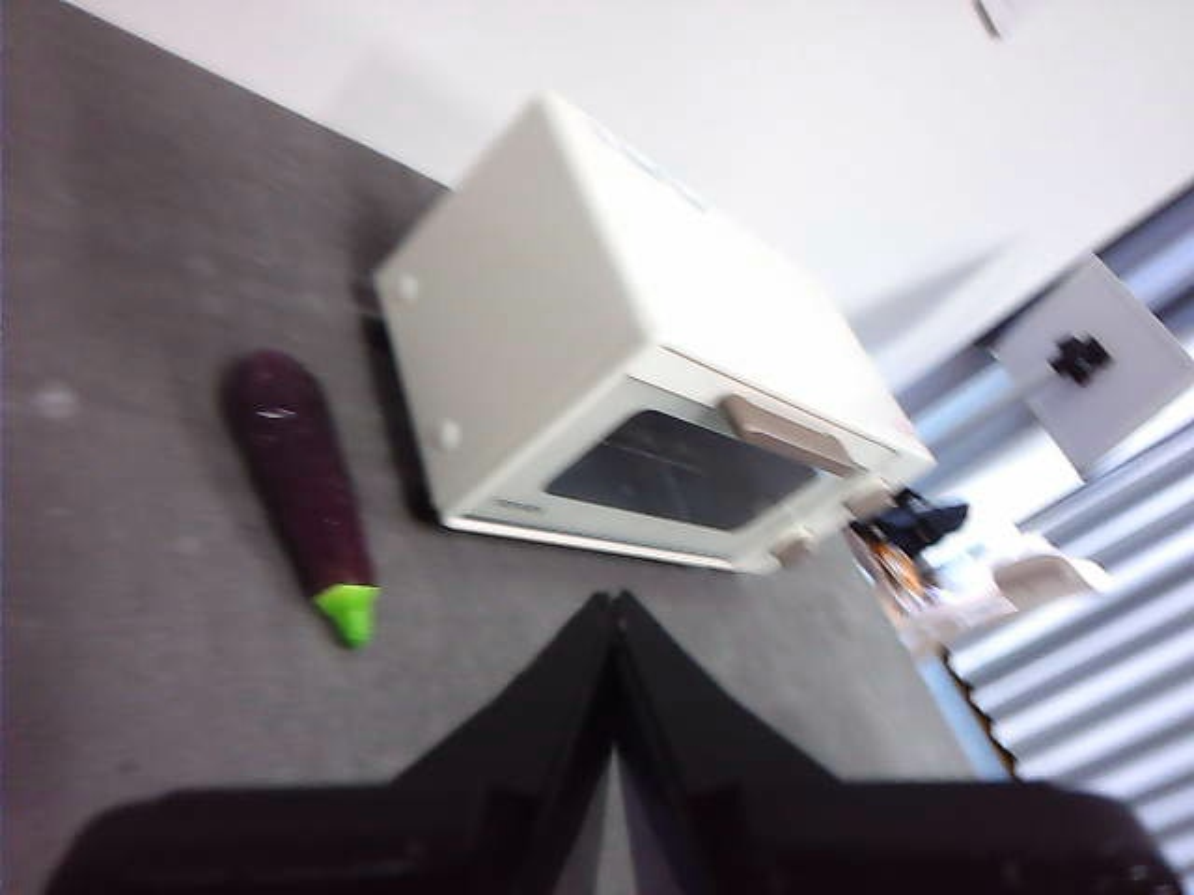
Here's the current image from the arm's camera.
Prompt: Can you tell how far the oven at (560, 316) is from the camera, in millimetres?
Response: ~445 mm.

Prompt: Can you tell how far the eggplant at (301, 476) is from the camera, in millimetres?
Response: ~422 mm.

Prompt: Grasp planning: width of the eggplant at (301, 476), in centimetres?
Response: ~4.3 cm.

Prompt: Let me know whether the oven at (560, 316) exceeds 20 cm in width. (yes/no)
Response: Yes.

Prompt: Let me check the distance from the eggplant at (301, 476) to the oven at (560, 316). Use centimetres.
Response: ~15.4 cm.

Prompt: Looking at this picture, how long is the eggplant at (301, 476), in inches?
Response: ~6.4 in.

